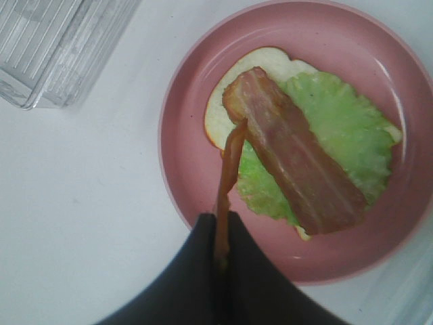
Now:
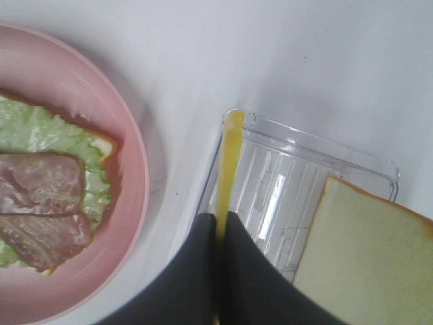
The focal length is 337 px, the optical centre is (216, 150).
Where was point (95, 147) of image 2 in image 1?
[387, 132]
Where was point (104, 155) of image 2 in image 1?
[394, 142]
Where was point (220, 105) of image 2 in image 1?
out of view
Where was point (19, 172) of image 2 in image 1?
[316, 138]
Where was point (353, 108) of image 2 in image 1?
out of view
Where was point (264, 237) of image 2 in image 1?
out of view
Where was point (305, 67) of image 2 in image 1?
out of view
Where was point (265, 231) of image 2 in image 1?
out of view
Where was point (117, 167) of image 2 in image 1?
[393, 158]
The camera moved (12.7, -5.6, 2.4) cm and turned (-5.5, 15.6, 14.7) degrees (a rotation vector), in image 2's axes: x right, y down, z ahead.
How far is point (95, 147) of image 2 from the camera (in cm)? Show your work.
In image 1: (387, 132)
Lens distortion: small
Without the rotation = (387, 132) rotated by (5.5, -15.6, -14.7) degrees = (273, 74)
Shift in x = 273 − 95 = 178 px
Pixels from centre = 273 − 216 = 57 px
Depth = (focal length × move right − pixels from centre × move ahead) / shift = (337 × 12.7 − 57 × 2.4) / 178 = (4279.9 − 136.8) / 178 = 4143.1 / 178 = 23.3 cm
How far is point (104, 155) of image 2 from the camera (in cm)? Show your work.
In image 1: (394, 142)
Lens distortion: small
Without the rotation = (394, 142) rotated by (5.5, -15.6, -14.7) degrees = (280, 82)
Shift in x = 280 − 104 = 176 px
Pixels from centre = 280 − 216 = 64 px
Depth = (focal length × move right − pixels from centre × move ahead) / shift = (337 × 12.7 − 64 × 2.4) / 176 = (4279.9 − 153.6) / 176 = 4126.3 / 176 = 23.4 cm
